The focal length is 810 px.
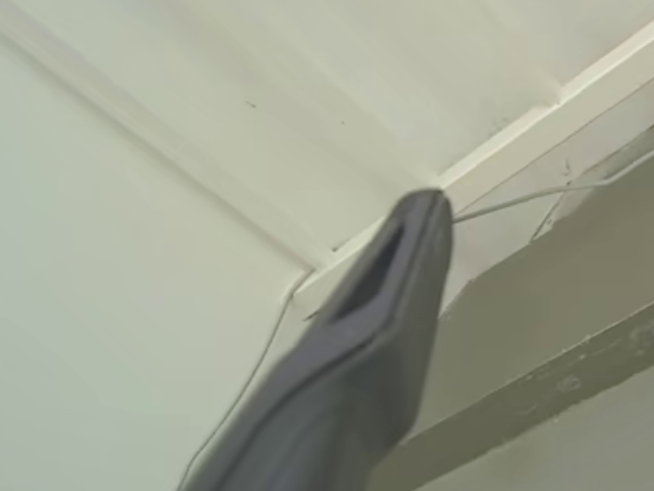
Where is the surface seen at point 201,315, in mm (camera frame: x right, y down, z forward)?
(-140, 80, 1055)

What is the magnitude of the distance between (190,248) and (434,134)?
336 mm

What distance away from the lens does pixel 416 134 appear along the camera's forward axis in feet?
3.65

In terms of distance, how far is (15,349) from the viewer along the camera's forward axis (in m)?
1.02

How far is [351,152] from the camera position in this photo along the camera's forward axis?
3.505ft

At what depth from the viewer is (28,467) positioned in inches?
40.98

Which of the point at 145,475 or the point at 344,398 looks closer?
the point at 344,398

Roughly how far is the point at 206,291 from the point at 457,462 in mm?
361

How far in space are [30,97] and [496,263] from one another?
57.6 cm

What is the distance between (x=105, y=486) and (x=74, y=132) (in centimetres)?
40.6

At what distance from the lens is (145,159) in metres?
1.01

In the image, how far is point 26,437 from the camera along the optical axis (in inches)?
40.79

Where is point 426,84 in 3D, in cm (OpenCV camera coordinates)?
(12.8, -21.5, 108.2)

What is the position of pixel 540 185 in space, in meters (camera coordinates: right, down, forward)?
(0.273, -0.075, 1.036)

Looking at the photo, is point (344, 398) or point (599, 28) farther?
point (599, 28)

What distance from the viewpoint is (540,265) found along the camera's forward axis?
0.98 metres

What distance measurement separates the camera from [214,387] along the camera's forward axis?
107.2 cm

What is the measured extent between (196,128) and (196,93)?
4.0cm

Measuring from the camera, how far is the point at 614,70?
736 millimetres

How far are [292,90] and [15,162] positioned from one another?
0.973 ft

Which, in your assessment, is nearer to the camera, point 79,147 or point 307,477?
point 307,477
